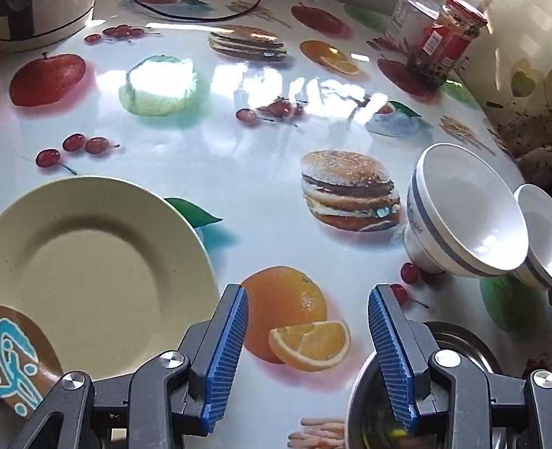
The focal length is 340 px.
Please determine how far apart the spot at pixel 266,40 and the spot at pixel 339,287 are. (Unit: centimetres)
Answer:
30.4 cm
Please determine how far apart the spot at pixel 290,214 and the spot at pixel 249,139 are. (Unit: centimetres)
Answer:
7.6 cm
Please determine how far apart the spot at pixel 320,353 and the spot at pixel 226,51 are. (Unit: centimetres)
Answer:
31.0 cm
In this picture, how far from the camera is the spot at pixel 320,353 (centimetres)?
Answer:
20.7 cm
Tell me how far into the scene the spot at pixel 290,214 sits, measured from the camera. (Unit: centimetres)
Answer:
25.4 cm
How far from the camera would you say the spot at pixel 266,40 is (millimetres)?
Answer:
369 mm
